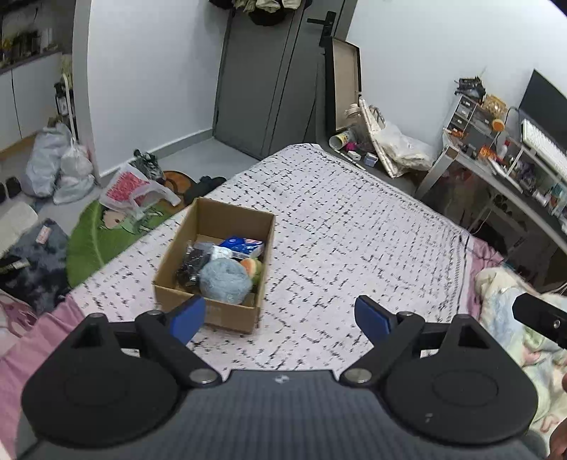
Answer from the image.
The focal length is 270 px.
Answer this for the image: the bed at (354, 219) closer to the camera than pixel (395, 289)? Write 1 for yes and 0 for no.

0

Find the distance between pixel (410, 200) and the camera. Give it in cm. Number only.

76.9

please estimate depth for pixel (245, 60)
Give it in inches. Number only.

52.6

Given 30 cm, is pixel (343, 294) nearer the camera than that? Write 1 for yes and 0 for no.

0

